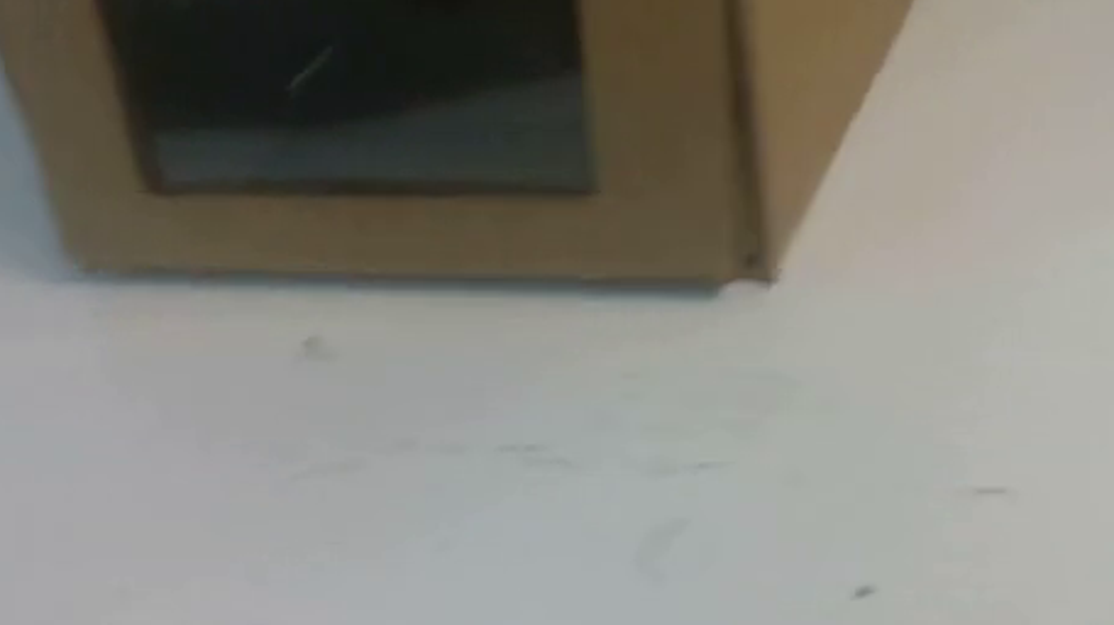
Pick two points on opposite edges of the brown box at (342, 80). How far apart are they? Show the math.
Physical size: about 30.5 cm
Edges: (10, 80), (870, 80)
Apparent size = 870 - 10 = 860 px
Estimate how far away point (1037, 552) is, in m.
0.36
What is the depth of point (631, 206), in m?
0.46
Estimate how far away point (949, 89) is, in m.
0.55
